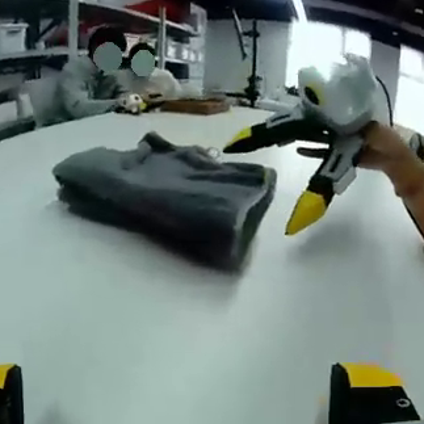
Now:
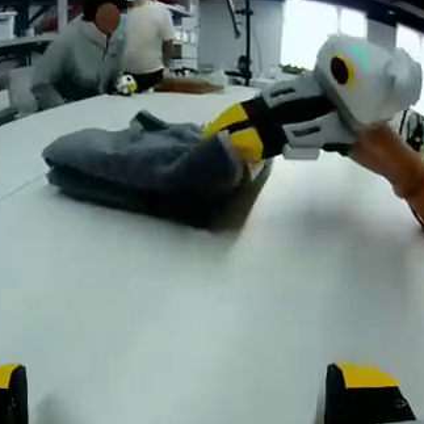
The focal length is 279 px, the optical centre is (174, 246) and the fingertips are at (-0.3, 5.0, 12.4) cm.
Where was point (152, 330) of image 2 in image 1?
[157, 344]
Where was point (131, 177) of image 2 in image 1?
[140, 198]
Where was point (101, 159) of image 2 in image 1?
[110, 179]
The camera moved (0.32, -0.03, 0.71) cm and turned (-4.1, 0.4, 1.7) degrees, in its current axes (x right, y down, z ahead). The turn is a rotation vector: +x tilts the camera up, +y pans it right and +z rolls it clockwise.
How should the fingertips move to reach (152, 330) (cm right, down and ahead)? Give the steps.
Same point in image 1: (157, 344)
Lens distortion: small
Corrected for the turn = (157, 344) rotated by (4.1, -0.4, -1.7) degrees = (158, 323)
Disparity in y = 323 - 330 = -7 px, too small to triangulate
Depth by eye: about 16.7 cm
Right of the camera: about -1.4 cm
Down from the camera: about 5.2 cm
Offset = (right, down, depth) - fingertips = (-1.4, 5.2, 16.7) - (-0.3, 5.0, 12.4) = (-1.1, 0.2, 4.3) cm
Would the fingertips close on that exact spot? no
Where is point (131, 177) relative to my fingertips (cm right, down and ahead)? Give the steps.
Same point in image 1: (140, 198)
Lens distortion: small
Corrected for the turn = (140, 198) rotated by (4.1, -0.4, -1.7) degrees = (136, 178)
Disparity in x = 136 - 131 = 5 px, too small to triangulate
Depth by eye: about 26.7 cm
Right of the camera: about -4.2 cm
Down from the camera: about -6.8 cm
Offset = (right, down, depth) - fingertips = (-4.2, -6.8, 26.7) - (-0.3, 5.0, 12.4) = (-3.9, -11.8, 14.3) cm
Would the fingertips close on that exact spot? no
